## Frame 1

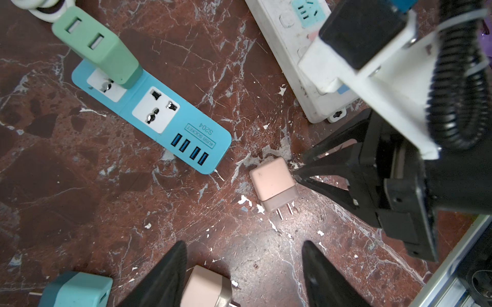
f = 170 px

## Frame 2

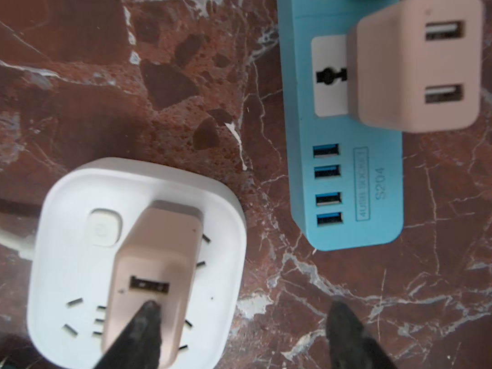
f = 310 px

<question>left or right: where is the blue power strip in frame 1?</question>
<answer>left</answer>
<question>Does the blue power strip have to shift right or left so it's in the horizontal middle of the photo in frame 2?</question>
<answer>left</answer>
